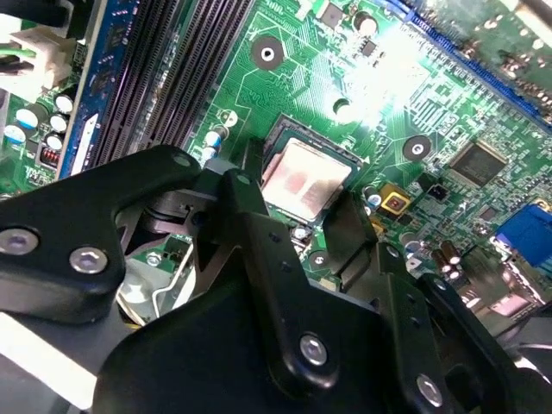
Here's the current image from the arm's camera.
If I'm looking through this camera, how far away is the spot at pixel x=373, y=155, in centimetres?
~15.0 cm
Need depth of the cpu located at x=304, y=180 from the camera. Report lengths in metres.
~0.151 m
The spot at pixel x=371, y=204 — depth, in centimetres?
~15.5 cm
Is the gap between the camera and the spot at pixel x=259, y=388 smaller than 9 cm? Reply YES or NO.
YES
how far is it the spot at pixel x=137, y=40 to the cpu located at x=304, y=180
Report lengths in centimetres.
~8.3 cm
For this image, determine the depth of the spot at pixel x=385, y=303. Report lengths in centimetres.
~9.1 cm
